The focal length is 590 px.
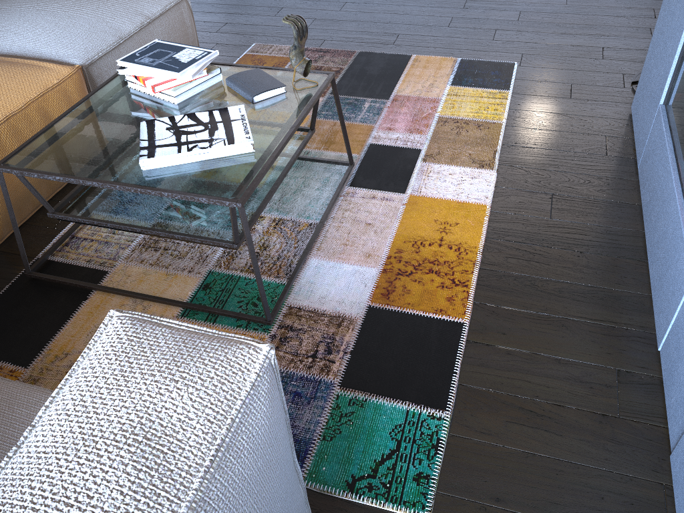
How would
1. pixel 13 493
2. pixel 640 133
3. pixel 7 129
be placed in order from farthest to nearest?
pixel 640 133, pixel 7 129, pixel 13 493

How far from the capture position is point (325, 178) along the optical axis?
87.7 inches

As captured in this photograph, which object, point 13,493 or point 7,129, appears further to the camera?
point 7,129

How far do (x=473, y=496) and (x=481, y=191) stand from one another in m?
1.14

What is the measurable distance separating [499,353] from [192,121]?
3.55 ft

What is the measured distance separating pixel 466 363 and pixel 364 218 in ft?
2.23

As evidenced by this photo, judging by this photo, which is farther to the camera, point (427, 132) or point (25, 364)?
point (427, 132)

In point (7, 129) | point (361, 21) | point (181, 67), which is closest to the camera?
point (181, 67)

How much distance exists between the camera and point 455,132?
7.98 ft

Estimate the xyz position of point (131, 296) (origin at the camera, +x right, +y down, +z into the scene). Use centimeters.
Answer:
(-63, 11, 178)

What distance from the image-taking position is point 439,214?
6.66 feet

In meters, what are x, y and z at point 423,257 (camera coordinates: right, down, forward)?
(0.26, -0.01, 1.87)

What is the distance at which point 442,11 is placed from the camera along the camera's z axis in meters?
3.49

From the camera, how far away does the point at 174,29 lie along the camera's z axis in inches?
111

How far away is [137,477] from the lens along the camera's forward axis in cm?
65

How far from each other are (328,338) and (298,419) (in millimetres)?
267

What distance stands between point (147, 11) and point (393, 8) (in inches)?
60.4

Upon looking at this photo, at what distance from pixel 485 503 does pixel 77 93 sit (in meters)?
2.00

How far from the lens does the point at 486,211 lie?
2.03m

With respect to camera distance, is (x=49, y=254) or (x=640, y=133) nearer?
(x=49, y=254)

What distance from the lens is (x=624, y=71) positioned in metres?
2.79

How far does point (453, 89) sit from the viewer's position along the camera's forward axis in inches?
107

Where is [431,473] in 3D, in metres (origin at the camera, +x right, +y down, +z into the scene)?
(0.20, 0.48, 1.33)
